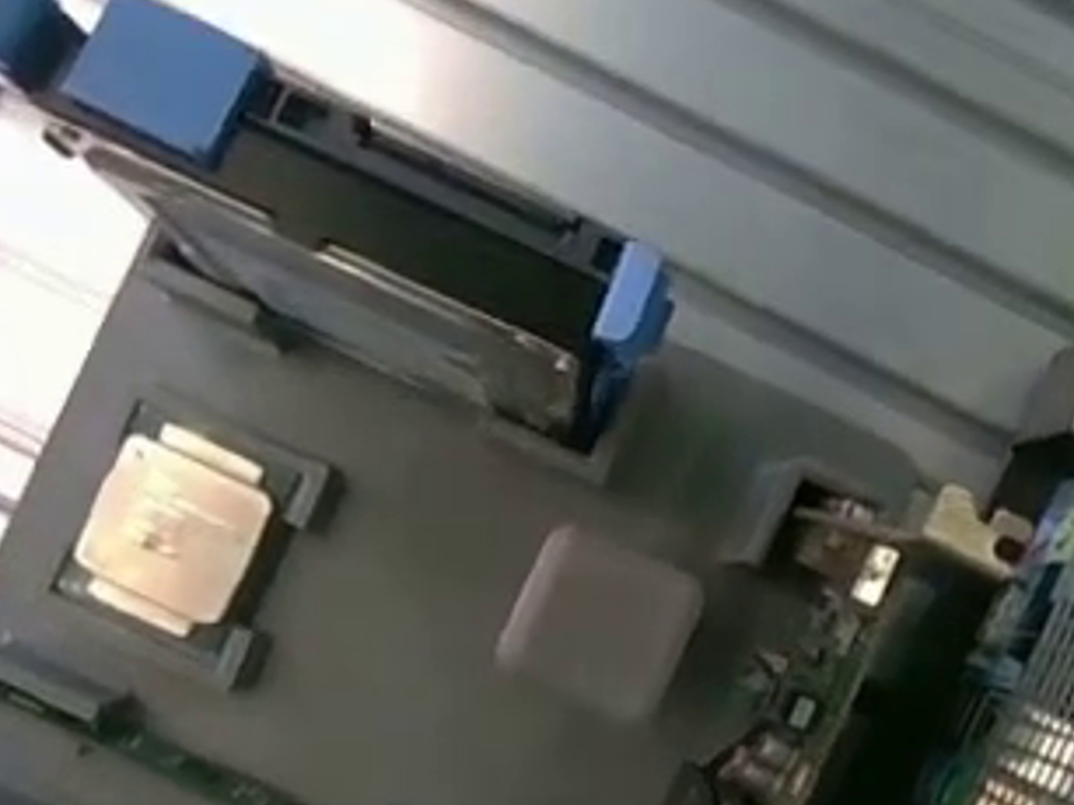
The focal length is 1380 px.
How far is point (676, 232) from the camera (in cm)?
38.2
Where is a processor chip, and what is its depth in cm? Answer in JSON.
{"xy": [180, 516], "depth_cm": 35.6}
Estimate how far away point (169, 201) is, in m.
0.243
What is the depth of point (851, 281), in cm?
38.3
